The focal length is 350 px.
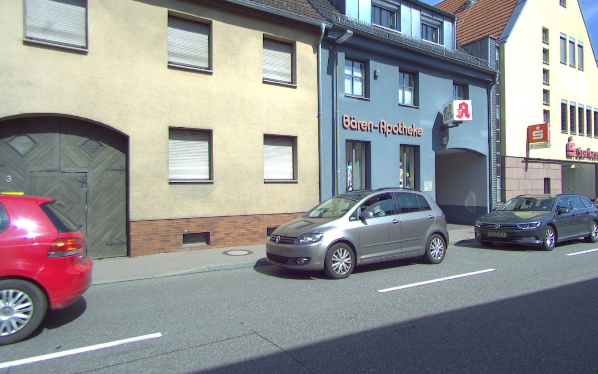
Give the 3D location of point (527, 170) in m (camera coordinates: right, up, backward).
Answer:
(11.04, 0.77, -17.13)

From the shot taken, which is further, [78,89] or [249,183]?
[249,183]

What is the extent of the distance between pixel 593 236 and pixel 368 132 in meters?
7.51

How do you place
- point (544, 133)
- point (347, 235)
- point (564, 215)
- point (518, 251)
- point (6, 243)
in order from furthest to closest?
point (544, 133)
point (564, 215)
point (518, 251)
point (347, 235)
point (6, 243)

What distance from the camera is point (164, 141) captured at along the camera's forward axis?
326 inches

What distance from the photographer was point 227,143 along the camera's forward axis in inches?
357

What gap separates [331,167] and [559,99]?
15.7 meters

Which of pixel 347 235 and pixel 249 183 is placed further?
pixel 249 183

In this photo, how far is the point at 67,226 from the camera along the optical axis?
3764 mm

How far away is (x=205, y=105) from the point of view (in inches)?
344

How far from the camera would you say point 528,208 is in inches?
389

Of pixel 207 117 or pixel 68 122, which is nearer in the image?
pixel 68 122

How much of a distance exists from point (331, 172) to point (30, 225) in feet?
27.0

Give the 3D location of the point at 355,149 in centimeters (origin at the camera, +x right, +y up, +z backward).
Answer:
(193, 123, -1215)

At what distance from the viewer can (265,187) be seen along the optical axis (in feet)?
31.7

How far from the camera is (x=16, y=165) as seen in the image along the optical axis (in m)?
7.07

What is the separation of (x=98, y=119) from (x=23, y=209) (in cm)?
442

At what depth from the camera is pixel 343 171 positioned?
11.1 meters

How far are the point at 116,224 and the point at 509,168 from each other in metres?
16.2

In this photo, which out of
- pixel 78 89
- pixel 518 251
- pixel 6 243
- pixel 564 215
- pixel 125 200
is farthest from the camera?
pixel 564 215

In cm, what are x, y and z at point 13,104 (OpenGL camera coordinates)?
(-555, 153, -677)

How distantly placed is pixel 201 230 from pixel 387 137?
6.96 metres

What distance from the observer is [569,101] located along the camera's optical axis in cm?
1949
